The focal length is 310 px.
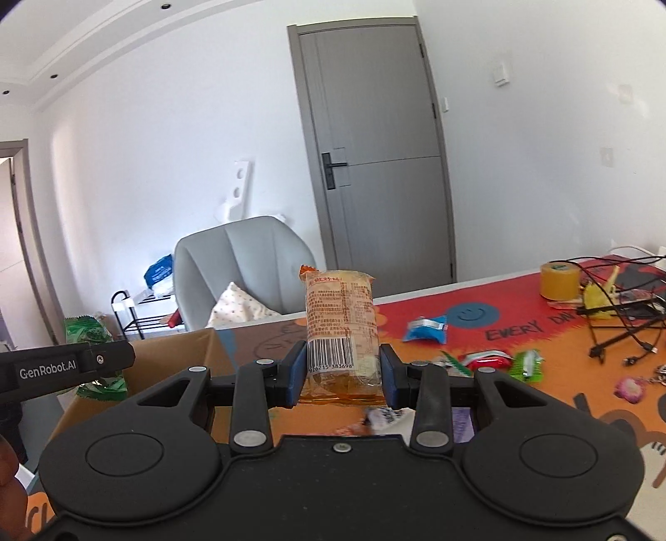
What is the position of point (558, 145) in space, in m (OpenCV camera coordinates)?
(0.715, -0.426, 0.780)

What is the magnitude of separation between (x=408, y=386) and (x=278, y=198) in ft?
6.235

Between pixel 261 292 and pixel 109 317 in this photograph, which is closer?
pixel 261 292

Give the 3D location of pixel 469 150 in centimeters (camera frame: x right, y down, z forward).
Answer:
(68.0, -66.1, 147.9)

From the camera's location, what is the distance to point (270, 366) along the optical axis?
3.86 inches

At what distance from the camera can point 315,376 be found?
123mm

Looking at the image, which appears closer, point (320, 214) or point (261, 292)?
point (261, 292)

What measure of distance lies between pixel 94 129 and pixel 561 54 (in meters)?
2.803

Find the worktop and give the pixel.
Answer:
[545, 352]

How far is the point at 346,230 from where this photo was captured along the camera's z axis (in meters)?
1.955

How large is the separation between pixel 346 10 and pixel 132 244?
2233 millimetres

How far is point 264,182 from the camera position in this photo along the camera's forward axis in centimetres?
184.4

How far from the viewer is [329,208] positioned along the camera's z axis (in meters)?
1.909

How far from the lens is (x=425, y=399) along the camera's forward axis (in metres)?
0.074

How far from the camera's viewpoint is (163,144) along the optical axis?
1724 mm

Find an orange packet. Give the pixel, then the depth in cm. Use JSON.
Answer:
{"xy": [341, 329], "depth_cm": 13.9}

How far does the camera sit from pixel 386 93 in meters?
1.708

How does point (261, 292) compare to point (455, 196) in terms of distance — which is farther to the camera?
point (455, 196)

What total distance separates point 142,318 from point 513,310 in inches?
95.99
